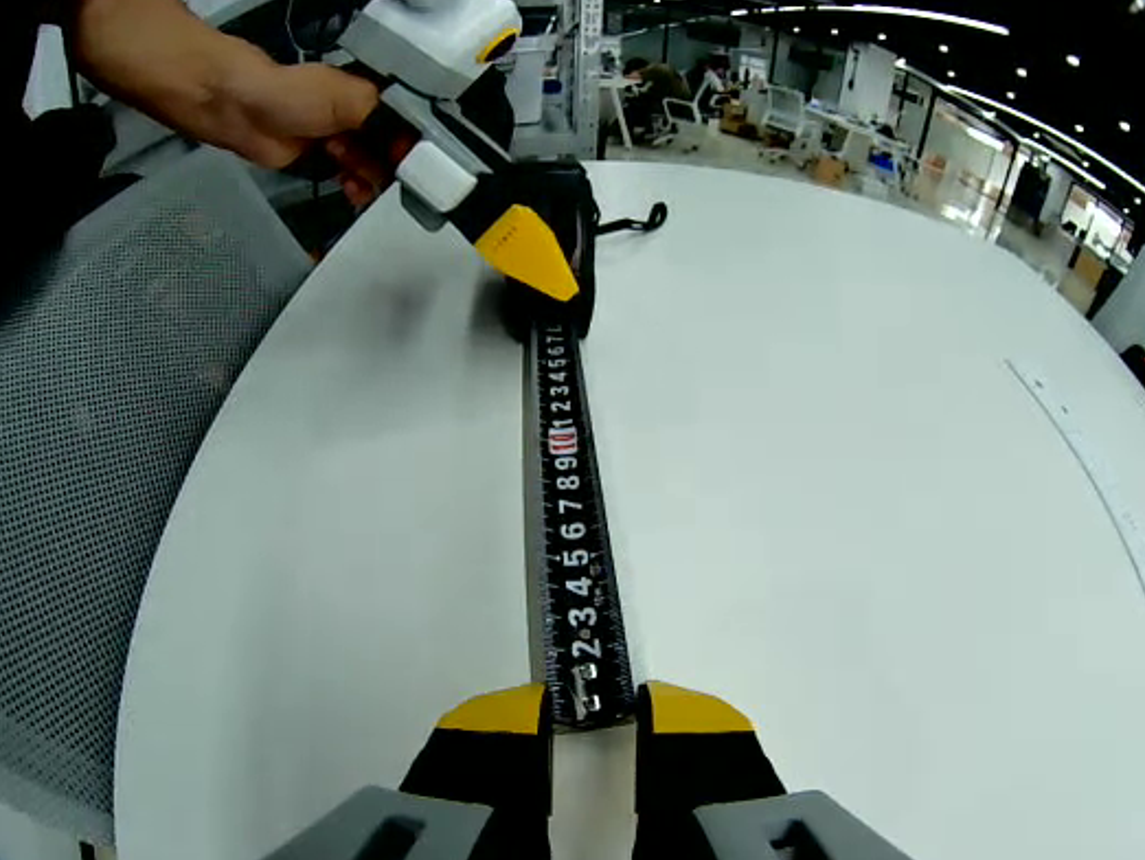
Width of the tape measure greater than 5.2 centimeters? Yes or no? No
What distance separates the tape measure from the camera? 11.0 centimeters
